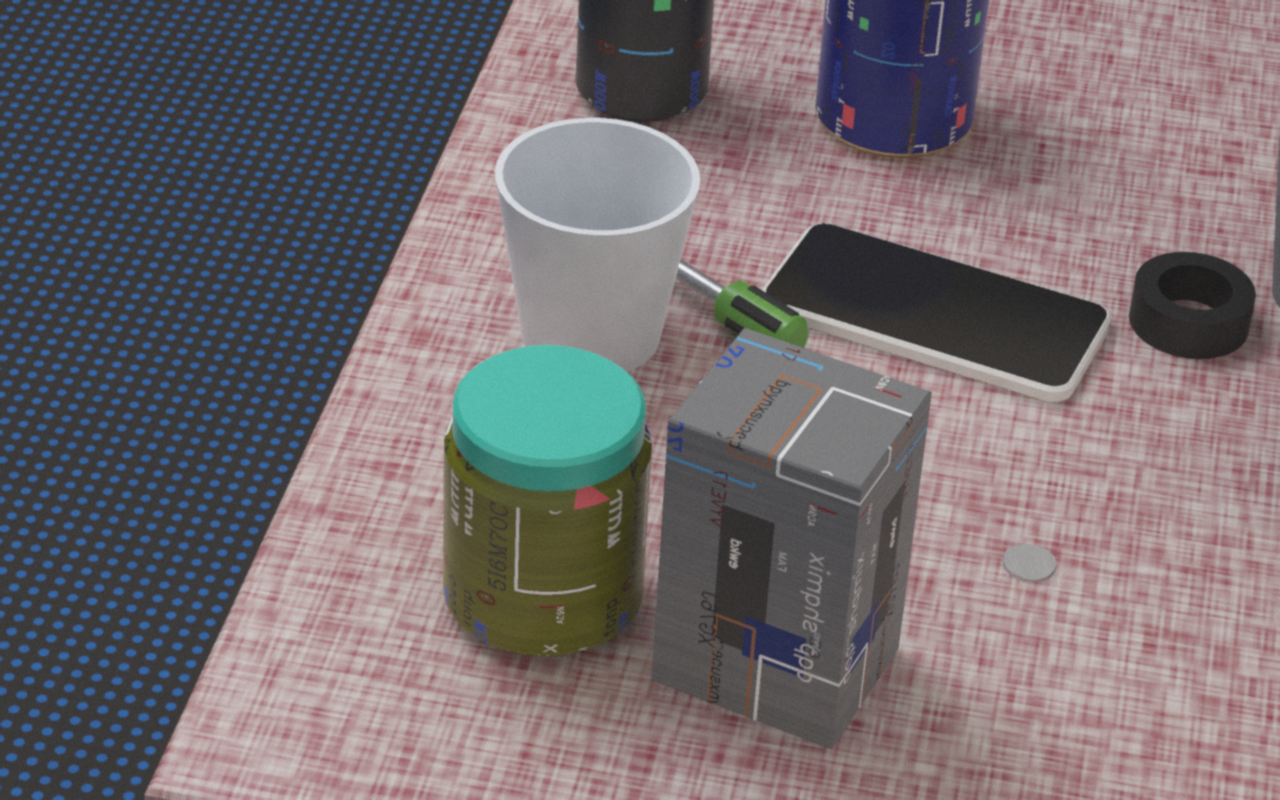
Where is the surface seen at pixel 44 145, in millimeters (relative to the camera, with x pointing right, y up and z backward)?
(-496, 212, -2645)

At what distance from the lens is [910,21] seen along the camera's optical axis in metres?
1.407

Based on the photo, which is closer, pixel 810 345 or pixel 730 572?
pixel 730 572

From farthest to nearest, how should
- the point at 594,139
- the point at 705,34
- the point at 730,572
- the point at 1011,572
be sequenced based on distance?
the point at 705,34
the point at 594,139
the point at 1011,572
the point at 730,572

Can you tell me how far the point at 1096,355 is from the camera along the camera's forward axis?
4.422 feet

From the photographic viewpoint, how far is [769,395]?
1114 mm

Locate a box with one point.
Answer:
(787,535)

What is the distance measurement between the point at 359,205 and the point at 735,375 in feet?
4.940

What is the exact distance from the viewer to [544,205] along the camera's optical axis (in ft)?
4.374

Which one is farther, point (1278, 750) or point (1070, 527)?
point (1070, 527)

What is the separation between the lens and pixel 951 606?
1220mm

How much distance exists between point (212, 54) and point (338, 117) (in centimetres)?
14.8

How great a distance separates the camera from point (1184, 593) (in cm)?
123.2

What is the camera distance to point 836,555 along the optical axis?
43.32 inches

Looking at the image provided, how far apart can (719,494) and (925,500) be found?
180 mm

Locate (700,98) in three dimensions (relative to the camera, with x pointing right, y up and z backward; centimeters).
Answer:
(2.8, 14.0, -147.5)

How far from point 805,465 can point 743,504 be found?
0.033 meters

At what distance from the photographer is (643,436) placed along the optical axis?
1155mm
